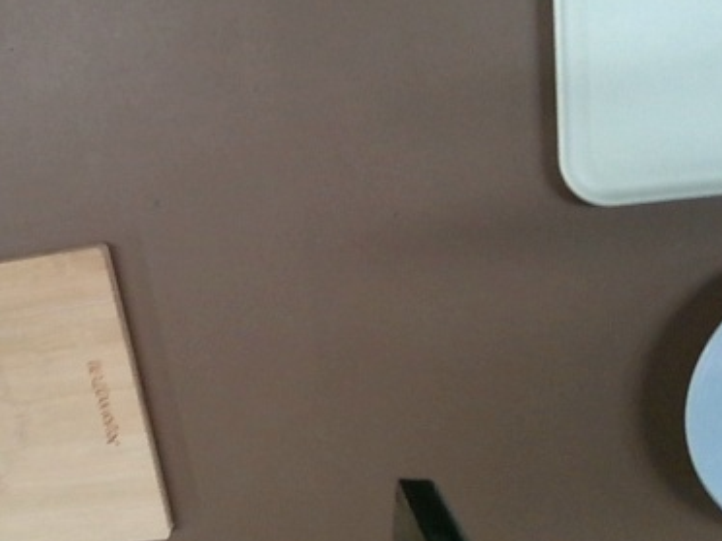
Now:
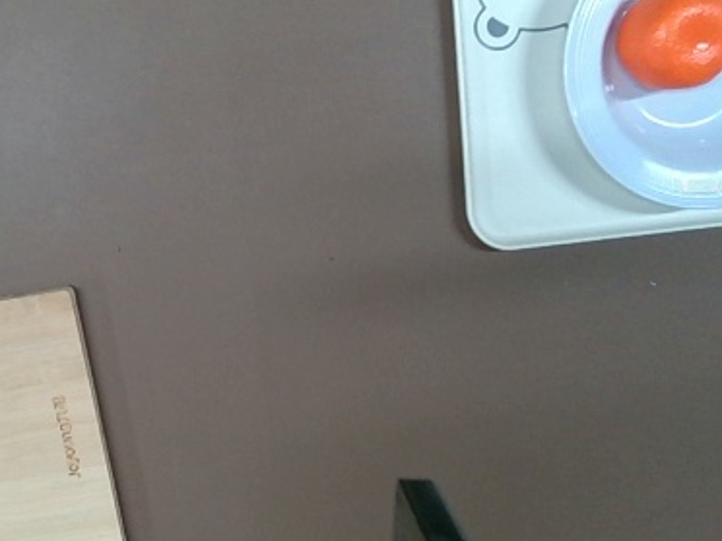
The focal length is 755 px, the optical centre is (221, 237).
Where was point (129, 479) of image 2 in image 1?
[171, 448]
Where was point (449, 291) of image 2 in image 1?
[534, 253]
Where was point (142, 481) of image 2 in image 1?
[186, 451]
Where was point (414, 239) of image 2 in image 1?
[493, 192]
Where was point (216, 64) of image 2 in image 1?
out of view
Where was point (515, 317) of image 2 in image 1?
[613, 283]
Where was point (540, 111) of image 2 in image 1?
[656, 37]
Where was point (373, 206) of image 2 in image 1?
[445, 154]
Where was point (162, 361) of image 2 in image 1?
[204, 325]
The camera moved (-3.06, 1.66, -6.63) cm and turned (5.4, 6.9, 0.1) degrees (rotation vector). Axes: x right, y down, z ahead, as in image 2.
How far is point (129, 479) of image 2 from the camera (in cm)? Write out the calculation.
Same point in image 1: (171, 448)
Lens distortion: small
Without the rotation = (171, 448) rotated by (-5.4, -6.9, -0.1) degrees = (76, 531)
Disparity in x = 76 - 129 = -53 px
Pixels from centre = 76 - 221 = -145 px
Depth = (focal length * move right - pixels from centre * move ahead) / disparity = (755 * (-3.06) - (-145) * (-6.63)) / (-53) = (-2310.3 - 961.35) / (-53) = -3271.65 / (-53) = 61.7 cm
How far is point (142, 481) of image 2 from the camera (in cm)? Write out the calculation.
Same point in image 1: (186, 451)
Lens distortion: small
Without the rotation = (186, 451) rotated by (-5.4, -6.9, -0.1) degrees = (92, 534)
Disparity in y = 534 - 481 = 53 px
Pixels from centre = 534 - 237 = 297 px
Depth = (focal length * move down - pixels from centre * move ahead) / disparity = (755 * 1.66 - 297 * (-6.63)) / 53 = (1253.3 - (-1969.11)) / 53 = 3222.41 / 53 = 60.8 cm
